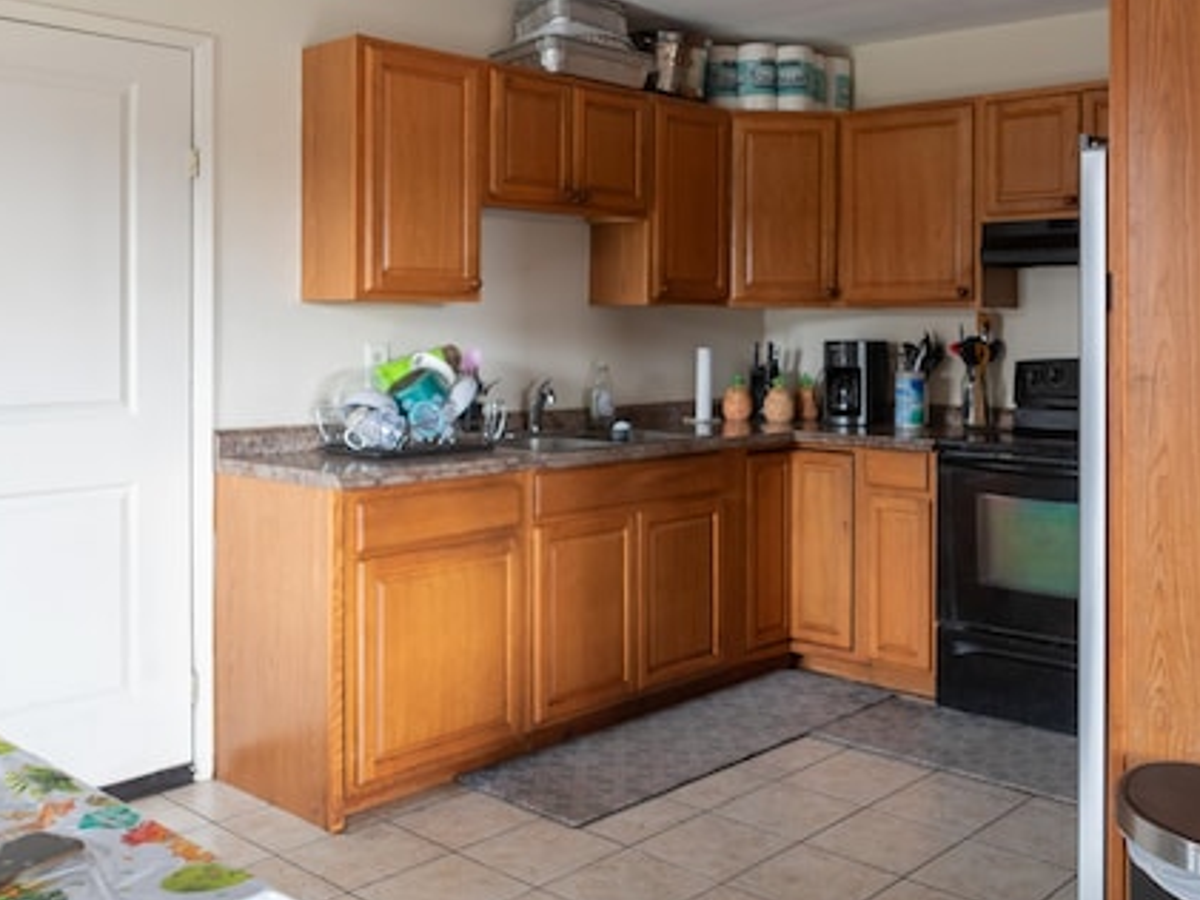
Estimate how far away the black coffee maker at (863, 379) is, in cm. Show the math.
Edges: (860, 339), (860, 431)
Real size ≈ 35.4 cm
Size in the image = 431 − 339 = 92 px
Focal length ≈ 1260 px
Depth = focal length × real size ÷ size in the image = 1260 × 35.4 ÷ 92 = 484.8 cm
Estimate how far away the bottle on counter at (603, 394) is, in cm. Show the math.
Edges: (598, 363), (603, 425)
Real size ≈ 22.6 cm
Size in the image = √((603 − 598)² + (425 − 363)²) = 62 px
Depth = focal length × real size ÷ size in the image = 1260 × 22.6 ÷ 62 = 459.3 cm
